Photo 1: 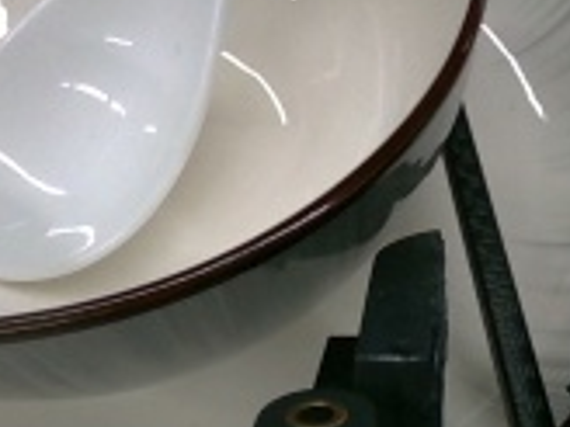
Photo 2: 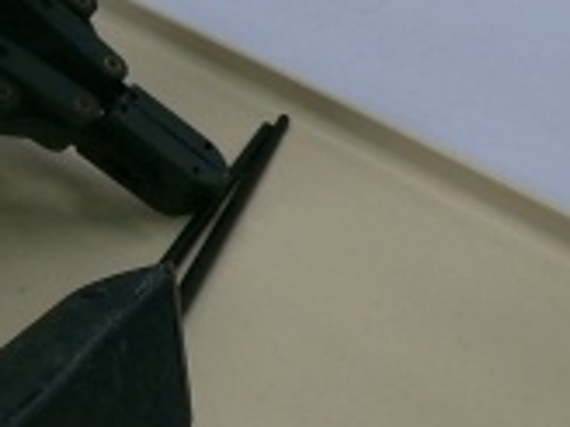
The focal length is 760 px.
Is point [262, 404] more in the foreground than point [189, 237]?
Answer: yes
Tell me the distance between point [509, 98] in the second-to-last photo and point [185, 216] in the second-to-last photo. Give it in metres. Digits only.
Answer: 0.070
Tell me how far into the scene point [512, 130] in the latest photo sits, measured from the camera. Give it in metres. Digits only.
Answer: 0.286
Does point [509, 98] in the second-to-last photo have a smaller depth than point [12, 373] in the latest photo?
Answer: no
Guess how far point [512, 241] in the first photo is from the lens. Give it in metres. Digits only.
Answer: 0.134
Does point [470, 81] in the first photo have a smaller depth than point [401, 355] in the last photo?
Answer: yes
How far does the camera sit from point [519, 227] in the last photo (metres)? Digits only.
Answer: 0.238
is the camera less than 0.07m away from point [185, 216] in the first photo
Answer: no
